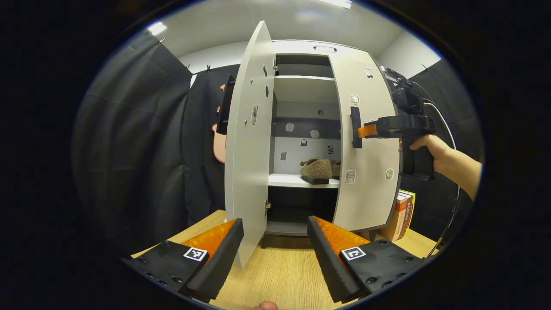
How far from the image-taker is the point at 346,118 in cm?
38.8

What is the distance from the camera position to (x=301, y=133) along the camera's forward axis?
0.717 metres

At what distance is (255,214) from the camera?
32.7cm

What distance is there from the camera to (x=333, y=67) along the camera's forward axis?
1.289ft

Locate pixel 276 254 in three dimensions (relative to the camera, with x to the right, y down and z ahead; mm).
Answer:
(6, 463, 444)

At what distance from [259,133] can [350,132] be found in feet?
0.925

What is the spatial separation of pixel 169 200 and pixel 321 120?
1124 mm

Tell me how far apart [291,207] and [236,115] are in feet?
2.104

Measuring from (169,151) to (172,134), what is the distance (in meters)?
0.134

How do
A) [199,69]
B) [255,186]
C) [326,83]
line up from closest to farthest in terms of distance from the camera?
[255,186] → [326,83] → [199,69]

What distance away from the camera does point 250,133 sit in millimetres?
271

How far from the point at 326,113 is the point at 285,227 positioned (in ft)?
2.221

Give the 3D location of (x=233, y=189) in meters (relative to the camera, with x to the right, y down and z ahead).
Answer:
(-0.064, 0.057, 0.205)

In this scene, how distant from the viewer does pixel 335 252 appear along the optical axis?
0.071 metres

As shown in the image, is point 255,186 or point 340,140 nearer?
point 255,186

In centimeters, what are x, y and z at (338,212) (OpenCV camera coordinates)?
(21.3, 20.7, 39.1)

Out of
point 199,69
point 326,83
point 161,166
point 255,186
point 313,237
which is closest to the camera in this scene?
point 313,237

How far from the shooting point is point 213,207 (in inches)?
39.73

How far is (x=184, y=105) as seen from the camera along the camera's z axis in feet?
2.716

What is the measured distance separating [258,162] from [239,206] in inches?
5.52

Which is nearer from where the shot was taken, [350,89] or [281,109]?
[350,89]

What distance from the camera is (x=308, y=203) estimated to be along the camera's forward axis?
700 mm

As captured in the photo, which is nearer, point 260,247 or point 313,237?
point 313,237
